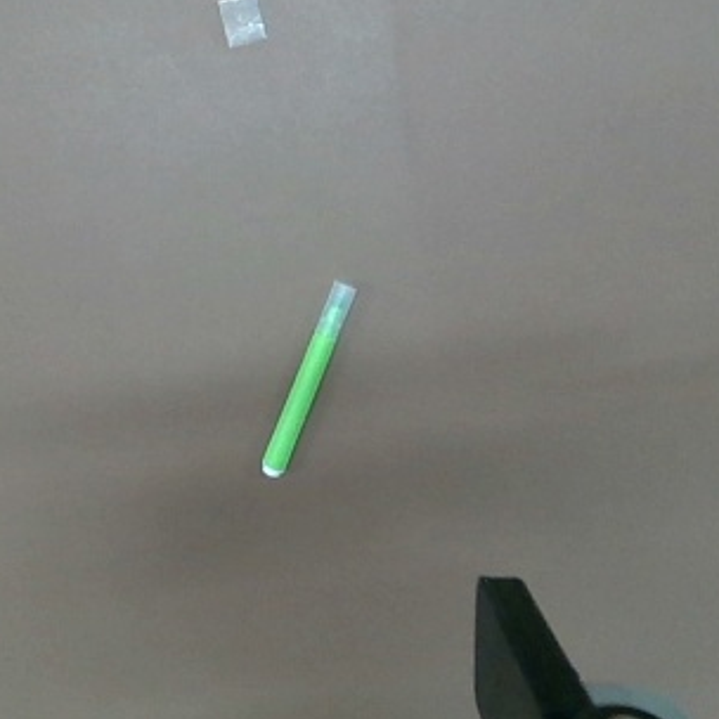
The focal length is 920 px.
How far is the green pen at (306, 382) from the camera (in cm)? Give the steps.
Real size ≈ 13.2 cm
Endpoints: (269, 476), (345, 285)
Apparent size = √((345 - 269)² + (476 - 285)²) = 206 px
Distance from the camera = focal length · real size / apparent size = 920 · 13.2 / 206 = 59.0 cm
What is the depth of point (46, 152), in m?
0.579
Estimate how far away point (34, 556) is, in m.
0.603
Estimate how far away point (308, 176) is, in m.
0.576
